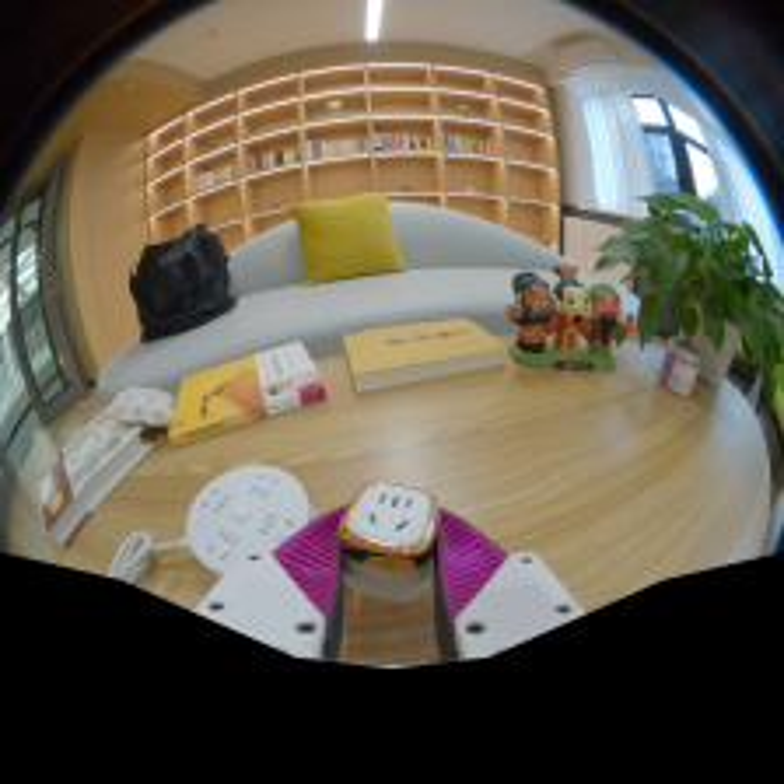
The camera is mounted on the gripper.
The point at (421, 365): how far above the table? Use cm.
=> 2.0 cm
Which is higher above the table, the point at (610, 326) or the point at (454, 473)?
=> the point at (610, 326)
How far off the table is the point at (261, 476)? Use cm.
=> 3.0 cm
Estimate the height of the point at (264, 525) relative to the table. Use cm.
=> 3.0 cm
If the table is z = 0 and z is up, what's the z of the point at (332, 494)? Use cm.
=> 0.0 cm
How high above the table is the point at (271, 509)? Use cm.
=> 3.0 cm
